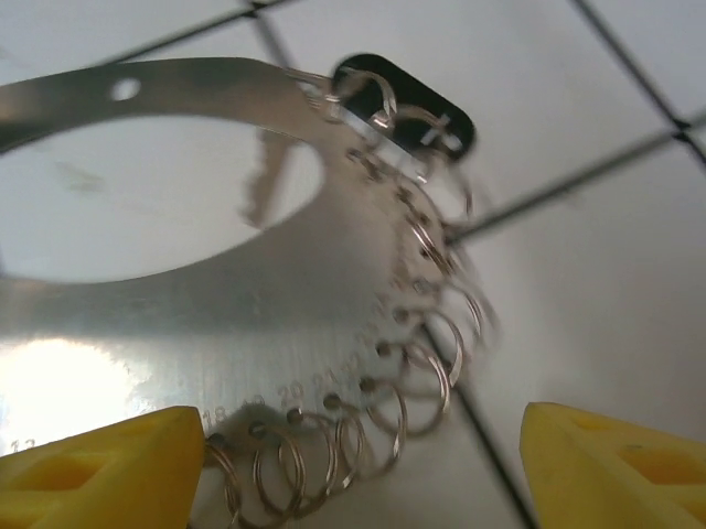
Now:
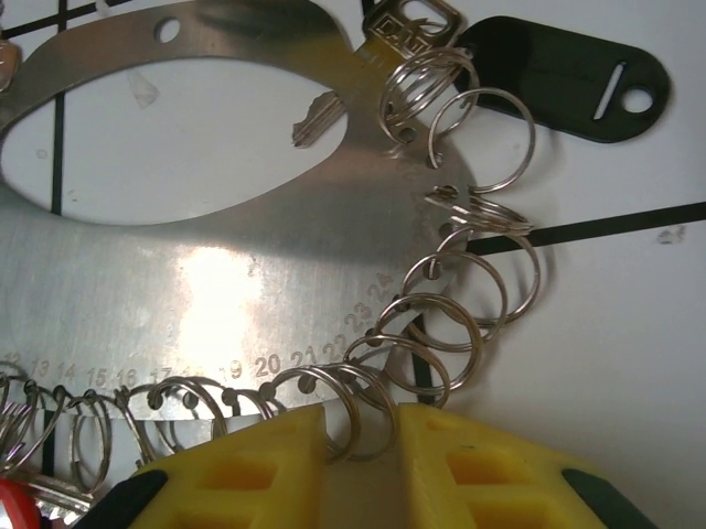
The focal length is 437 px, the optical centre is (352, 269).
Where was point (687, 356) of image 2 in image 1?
[613, 279]
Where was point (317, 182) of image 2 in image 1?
[294, 226]
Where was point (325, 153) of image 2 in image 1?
[294, 200]
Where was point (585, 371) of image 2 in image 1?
[555, 313]
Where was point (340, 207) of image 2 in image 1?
[323, 242]
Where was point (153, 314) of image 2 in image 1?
[166, 395]
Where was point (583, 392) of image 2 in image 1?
[560, 329]
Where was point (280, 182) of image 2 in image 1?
[259, 234]
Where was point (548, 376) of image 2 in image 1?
[533, 325]
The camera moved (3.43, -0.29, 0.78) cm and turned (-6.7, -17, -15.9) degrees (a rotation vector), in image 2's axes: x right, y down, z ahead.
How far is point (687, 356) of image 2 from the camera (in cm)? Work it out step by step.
In image 1: (613, 279)
Lens distortion: small
Corrected for the turn = (613, 279) rotated by (6.7, 17, 15.9) degrees = (820, 335)
Disparity in x = 820 - 687 = 133 px
Pixels from centre = 820 - 352 = 468 px
Depth = (focal length * move right - pixels from centre * move ahead) / disparity = (437 * 3.43 - 468 * 0.78) / 133 = (1498.91 - 365.04) / 133 = 1133.87 / 133 = 8.5 cm
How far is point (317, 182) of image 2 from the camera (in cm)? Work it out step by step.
In image 1: (294, 226)
Lens distortion: small
Corrected for the turn = (294, 226) rotated by (6.7, 17, 15.9) degrees = (445, 177)
Disparity in x = 445 - 317 = 128 px
Pixels from centre = 445 - 352 = 93 px
Depth = (focal length * move right - pixels from centre * move ahead) / disparity = (437 * 3.43 - 93 * 0.78) / 128 = (1498.91 - 72.54) / 128 = 1426.37 / 128 = 11.1 cm
